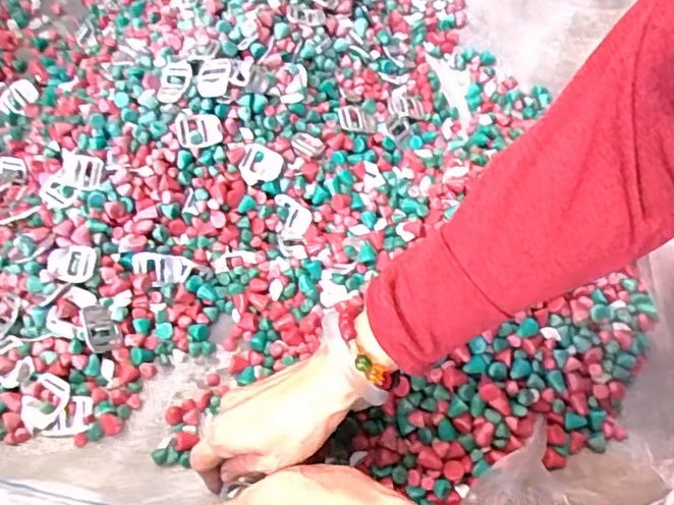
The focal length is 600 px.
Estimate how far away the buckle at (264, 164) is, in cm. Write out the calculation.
Edges: (239, 164), (284, 164)
Physical size: about 4.1 cm
Apparent size = 284 - 239 = 45 px
Depth = focal length * physical size / apparent size = 600 * 4.1 / 45 = 54.7 cm
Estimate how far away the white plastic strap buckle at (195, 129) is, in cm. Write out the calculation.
Edges: (175, 131), (222, 131)
Physical size: about 4.2 cm
Apparent size = 222 - 175 = 47 px
Depth = focal length * physical size / apparent size = 600 * 4.2 / 47 = 53.6 cm
